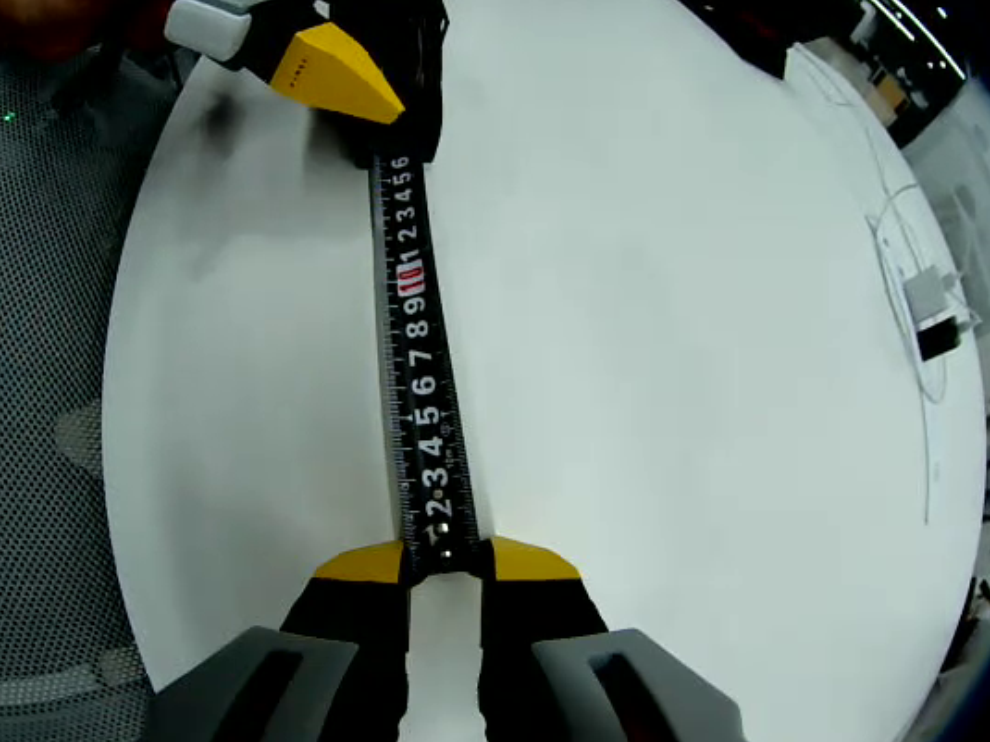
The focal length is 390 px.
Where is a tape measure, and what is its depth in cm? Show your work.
Location: (424, 424)
Edge pixels: (383, 371), (451, 363)
Size in the image = √((451 − 383)² + (371 − 363)²) = 68 px
True size ≈ 2.2 cm
Distance from the camera = focal length × true size / size in the image = 390 × 2.2 / 68 = 12.6 cm
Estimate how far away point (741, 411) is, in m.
0.14
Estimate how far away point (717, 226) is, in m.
0.17
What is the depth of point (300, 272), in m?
0.15
